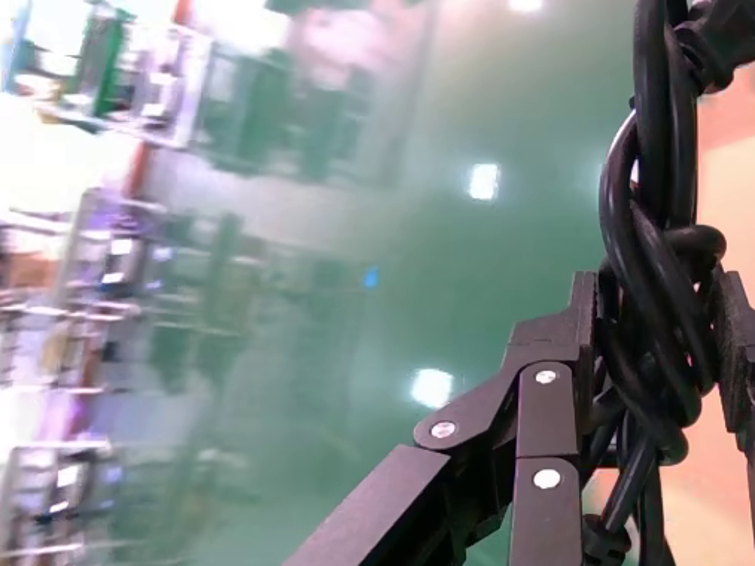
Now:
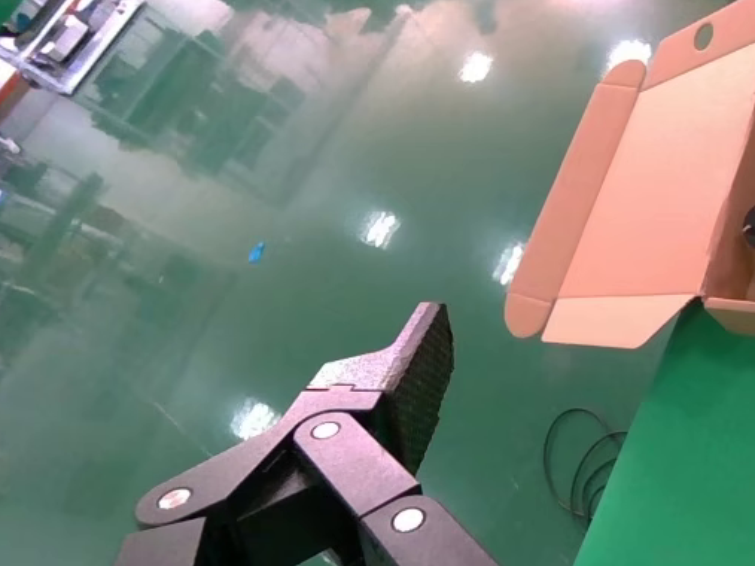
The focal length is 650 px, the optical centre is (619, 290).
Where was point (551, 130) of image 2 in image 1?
hidden
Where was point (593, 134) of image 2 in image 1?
hidden
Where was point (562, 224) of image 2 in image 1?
hidden
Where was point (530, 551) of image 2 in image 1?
hidden
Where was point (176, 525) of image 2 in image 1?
on the gripper
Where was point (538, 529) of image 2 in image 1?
hidden
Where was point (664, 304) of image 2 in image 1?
out of view
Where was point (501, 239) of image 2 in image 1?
hidden
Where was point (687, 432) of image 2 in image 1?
out of view
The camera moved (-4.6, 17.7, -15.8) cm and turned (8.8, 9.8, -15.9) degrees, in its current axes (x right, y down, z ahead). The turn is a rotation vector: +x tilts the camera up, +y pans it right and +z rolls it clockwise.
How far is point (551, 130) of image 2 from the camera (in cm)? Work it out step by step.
In image 1: hidden, so can't triangulate
Depth by eye ≈ 185.5 cm
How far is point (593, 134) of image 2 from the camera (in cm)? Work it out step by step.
In image 1: hidden, so can't triangulate
Depth by eye ≈ 62.4 cm
